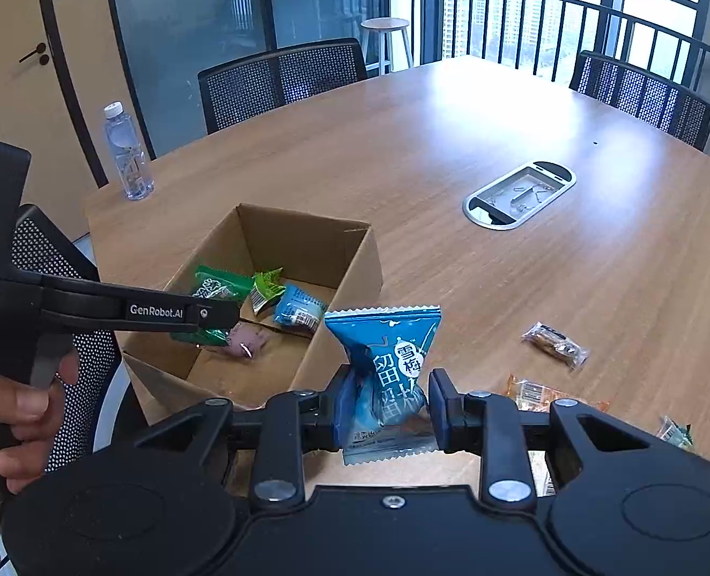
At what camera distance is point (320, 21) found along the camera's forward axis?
6.706 ft

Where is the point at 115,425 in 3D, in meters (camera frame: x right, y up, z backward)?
(-0.488, -0.275, -0.667)

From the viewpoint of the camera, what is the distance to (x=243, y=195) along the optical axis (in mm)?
615

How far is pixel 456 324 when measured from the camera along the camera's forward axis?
0.413 m

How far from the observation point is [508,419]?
8.2 centimetres

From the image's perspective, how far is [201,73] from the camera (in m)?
0.861

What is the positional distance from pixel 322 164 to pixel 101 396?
2.071 feet

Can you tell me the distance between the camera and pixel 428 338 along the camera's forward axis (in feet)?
0.454

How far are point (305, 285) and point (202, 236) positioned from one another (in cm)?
20.6

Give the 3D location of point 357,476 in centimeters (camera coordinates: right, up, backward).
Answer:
(-0.1, -15.9, -31.2)

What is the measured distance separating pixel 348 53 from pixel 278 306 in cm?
88.7

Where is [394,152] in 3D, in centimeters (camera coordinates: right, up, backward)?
(6.7, 23.8, -67.6)

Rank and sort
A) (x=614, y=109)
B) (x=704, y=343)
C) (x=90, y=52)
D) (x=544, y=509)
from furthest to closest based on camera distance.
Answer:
(x=90, y=52)
(x=614, y=109)
(x=704, y=343)
(x=544, y=509)

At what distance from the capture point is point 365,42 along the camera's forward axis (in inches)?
85.12

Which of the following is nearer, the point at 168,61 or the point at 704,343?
the point at 704,343

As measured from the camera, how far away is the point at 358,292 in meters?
0.352

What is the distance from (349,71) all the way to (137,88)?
4.352ft

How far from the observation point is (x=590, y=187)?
22.66 inches

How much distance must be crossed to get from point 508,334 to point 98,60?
2067 mm

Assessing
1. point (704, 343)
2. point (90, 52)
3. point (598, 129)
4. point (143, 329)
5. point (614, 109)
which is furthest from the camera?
point (90, 52)

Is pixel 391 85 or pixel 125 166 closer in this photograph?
pixel 125 166

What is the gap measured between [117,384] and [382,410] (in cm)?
79.4

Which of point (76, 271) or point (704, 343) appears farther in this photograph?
point (76, 271)
